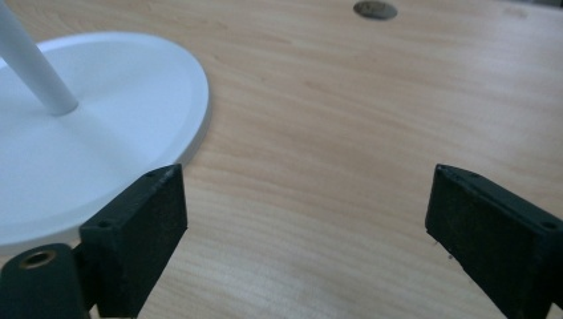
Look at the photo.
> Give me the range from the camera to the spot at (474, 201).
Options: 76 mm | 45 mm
76 mm
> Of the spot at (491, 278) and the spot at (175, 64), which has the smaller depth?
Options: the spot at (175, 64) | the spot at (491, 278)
the spot at (491, 278)
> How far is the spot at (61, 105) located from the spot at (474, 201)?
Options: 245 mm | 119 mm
245 mm
